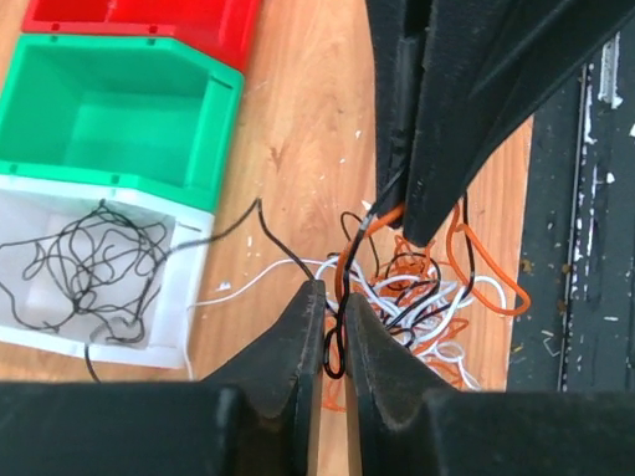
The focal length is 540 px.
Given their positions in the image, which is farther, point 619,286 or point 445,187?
point 619,286

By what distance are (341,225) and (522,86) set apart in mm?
314

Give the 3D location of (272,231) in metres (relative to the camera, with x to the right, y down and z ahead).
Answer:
(-0.036, -0.005, 0.441)

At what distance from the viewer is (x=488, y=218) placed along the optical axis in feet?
1.331

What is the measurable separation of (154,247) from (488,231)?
271mm

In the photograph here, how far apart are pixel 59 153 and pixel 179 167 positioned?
0.116m

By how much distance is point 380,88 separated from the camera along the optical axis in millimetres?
110

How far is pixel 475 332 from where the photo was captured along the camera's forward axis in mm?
389

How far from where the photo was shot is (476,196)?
411 mm

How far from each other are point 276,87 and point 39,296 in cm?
26.9

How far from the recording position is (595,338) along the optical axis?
1.217 ft

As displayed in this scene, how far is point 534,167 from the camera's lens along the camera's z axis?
1.344ft

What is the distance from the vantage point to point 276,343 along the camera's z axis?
0.100 metres

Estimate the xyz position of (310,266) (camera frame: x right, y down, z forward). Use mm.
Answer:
(-5, 23, 428)

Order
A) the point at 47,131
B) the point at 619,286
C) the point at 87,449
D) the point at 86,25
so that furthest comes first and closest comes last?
1. the point at 47,131
2. the point at 86,25
3. the point at 619,286
4. the point at 87,449

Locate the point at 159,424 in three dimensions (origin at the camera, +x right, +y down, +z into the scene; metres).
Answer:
(-0.010, 0.011, 0.033)

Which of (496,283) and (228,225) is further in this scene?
(228,225)

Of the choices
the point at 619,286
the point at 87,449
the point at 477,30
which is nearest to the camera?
the point at 87,449

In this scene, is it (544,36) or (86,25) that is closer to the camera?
(544,36)

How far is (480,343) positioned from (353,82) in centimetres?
23.7

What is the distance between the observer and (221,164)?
0.432 m

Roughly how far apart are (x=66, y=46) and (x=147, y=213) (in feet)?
0.504

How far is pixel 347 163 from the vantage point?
1.445 ft
